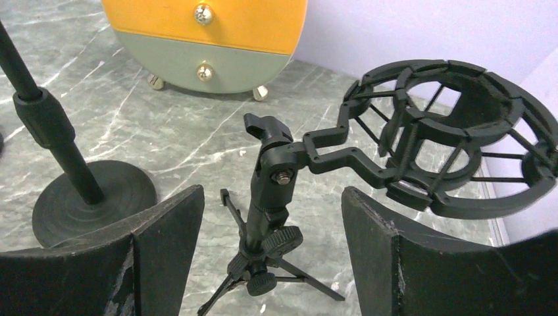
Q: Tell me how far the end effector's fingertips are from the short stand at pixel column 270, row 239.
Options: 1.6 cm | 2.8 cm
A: 2.8 cm
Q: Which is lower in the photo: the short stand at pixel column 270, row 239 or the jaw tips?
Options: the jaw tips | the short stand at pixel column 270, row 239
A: the short stand at pixel column 270, row 239
